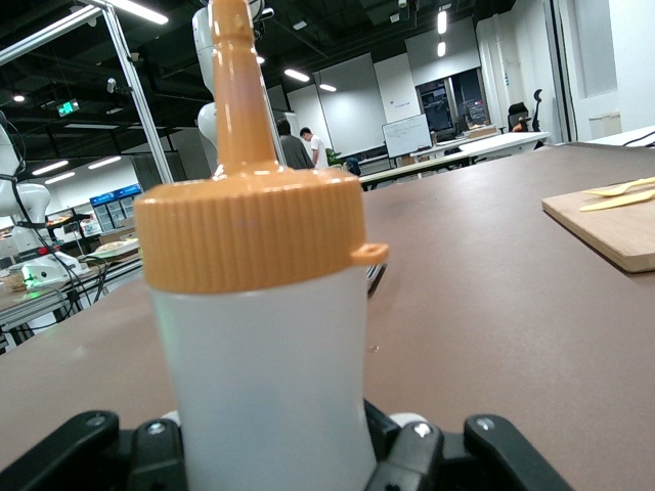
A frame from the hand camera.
1. Compute the depth of point column 486, row 227 in camera coordinates.
62.7 cm
2. From this vantage point, how far off is point column 251, row 458?
8.1 cm
3. Seen from the camera, which is farther off, point column 630, row 174 or point column 186, row 197?
point column 630, row 174
4. What's the depth to point column 469, row 264?
48.2 cm
5. What is the distance between point column 469, row 264 and point column 251, row 458, measured point to point?
44.2 cm
